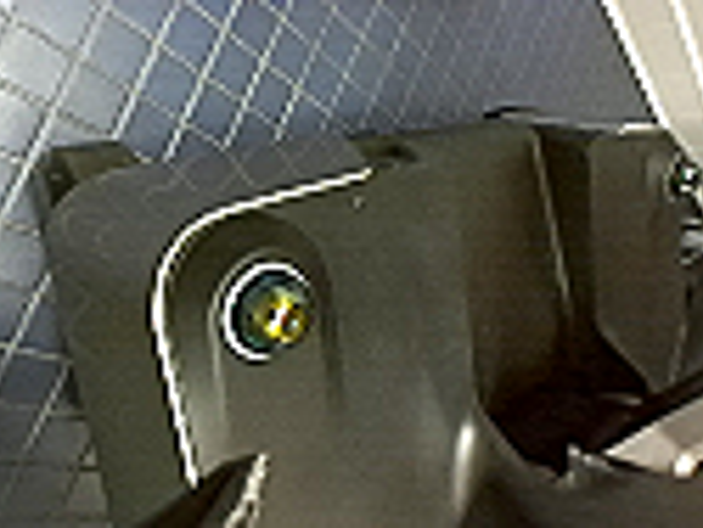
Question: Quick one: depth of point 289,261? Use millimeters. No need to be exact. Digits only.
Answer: 273

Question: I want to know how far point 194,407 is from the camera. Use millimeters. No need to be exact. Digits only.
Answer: 257

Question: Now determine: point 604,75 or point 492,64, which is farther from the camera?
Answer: point 604,75

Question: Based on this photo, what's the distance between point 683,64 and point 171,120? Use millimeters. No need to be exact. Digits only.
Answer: 1057

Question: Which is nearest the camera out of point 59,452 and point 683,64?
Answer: point 59,452

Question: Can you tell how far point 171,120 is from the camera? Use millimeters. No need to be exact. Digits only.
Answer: 480

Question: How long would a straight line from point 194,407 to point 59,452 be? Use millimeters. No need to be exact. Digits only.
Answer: 318

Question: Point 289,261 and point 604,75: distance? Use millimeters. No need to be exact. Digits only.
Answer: 904

